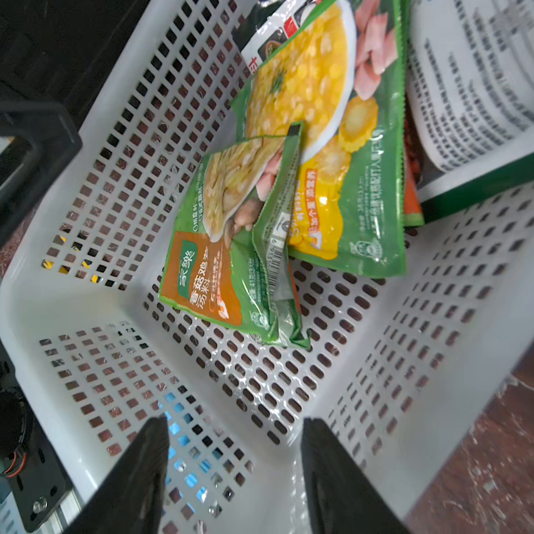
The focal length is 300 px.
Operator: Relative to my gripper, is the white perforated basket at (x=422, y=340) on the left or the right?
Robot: right
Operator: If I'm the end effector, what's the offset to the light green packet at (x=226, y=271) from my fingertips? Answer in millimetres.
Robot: left: 5mm, then up: 0mm, then forward: 101mm
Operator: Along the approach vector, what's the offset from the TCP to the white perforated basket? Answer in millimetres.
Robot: approximately 50mm
